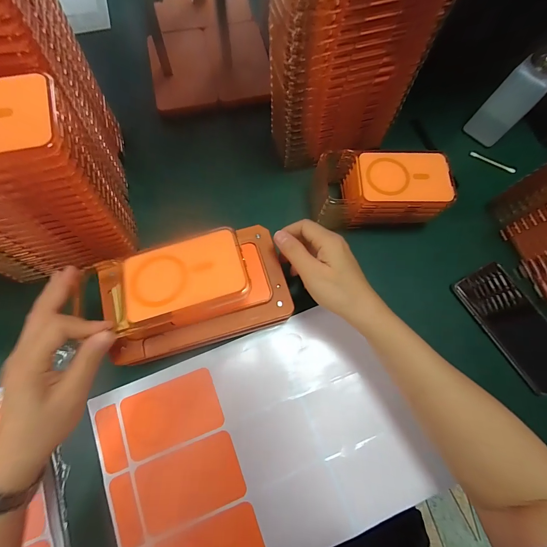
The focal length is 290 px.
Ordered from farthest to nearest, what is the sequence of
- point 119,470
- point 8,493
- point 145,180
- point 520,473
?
point 145,180 → point 119,470 → point 520,473 → point 8,493

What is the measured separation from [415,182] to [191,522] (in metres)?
0.465

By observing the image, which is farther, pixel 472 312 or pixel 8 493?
pixel 472 312

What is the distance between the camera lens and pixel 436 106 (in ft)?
1.957

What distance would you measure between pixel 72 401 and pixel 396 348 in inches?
11.22

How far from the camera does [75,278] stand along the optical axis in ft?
0.877

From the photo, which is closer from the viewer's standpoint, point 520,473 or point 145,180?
point 520,473

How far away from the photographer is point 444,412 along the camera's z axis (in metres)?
0.264

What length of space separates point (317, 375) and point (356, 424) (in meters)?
0.070

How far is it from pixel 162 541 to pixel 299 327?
269 mm

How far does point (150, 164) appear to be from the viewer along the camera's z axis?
1.699ft

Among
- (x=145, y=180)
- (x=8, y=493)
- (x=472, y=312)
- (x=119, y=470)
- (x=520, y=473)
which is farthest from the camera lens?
(x=145, y=180)

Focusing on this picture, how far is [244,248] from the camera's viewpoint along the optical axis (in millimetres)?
329

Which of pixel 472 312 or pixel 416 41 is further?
pixel 472 312

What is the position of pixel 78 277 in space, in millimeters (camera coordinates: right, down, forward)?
(-188, 5, 270)

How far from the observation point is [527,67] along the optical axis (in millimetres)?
399

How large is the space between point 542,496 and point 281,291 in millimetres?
264

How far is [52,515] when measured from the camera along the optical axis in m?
0.283

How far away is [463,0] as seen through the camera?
1.622 feet

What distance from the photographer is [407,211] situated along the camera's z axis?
1.228 feet

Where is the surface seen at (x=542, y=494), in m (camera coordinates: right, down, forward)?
(0.205, 0.170, 0.226)

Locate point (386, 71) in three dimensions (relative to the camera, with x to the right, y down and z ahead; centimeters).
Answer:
(12.4, -22.3, 33.3)

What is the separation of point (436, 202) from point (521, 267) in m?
0.167
